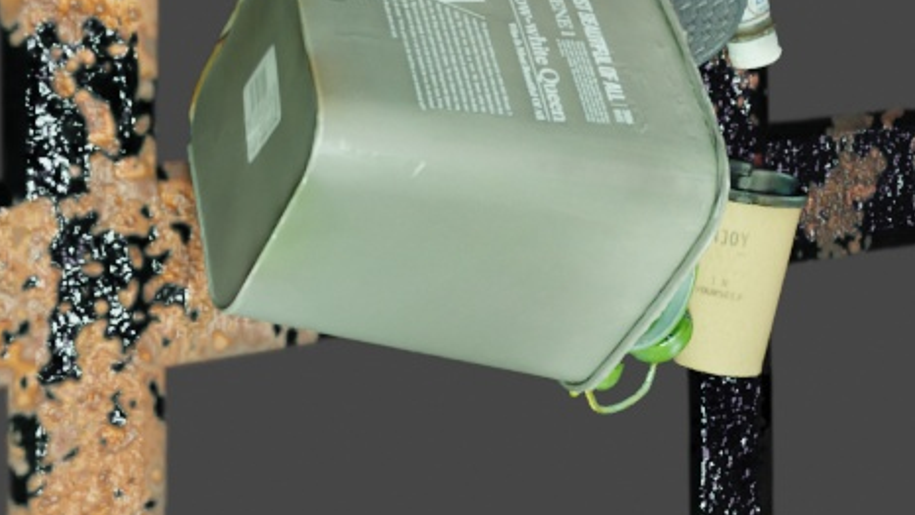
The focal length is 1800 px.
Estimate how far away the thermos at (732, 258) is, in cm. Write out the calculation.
Edges: (768, 168), (715, 376)
Physical span parallel to the image plane ≈ 14.4 cm
Span in pixels = √((768 - 715)² + (376 - 168)²) = 215 px
Depth = focal length × physical span / span in pixels = 1800 × 14.4 / 215 = 120.6 cm
